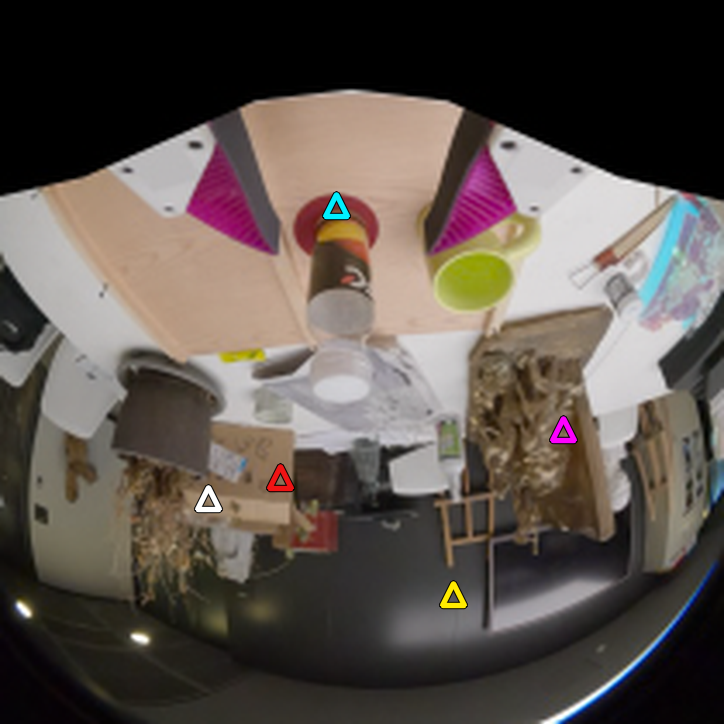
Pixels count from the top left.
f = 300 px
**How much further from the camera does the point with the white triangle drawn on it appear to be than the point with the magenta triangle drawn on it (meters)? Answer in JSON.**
{"estimate_m": 0.210}

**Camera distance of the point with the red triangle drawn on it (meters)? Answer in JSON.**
{"estimate_m": 0.772}

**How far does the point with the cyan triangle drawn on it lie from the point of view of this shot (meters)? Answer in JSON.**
{"estimate_m": 0.273}

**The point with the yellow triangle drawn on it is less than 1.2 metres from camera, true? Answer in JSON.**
{"estimate": false}

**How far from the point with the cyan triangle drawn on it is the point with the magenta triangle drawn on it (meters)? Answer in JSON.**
{"estimate_m": 0.549}

